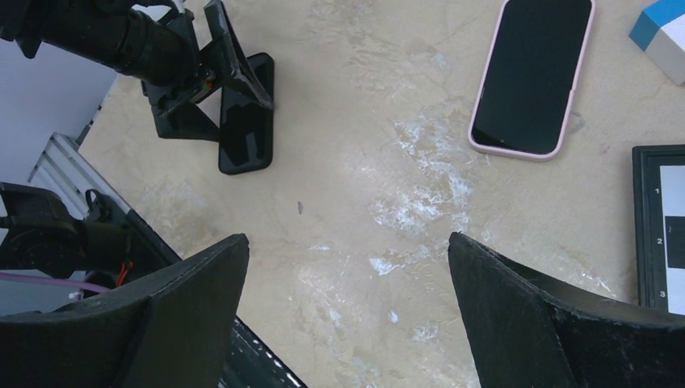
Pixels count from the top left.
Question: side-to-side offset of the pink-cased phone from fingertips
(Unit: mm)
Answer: 127mm right

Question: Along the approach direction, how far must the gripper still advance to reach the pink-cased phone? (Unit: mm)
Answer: 158mm

